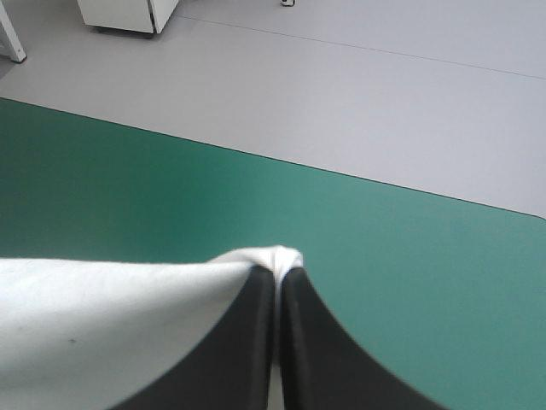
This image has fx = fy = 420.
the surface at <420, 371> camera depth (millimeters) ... 488
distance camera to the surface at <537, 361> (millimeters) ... 493
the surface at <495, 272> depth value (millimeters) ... 568
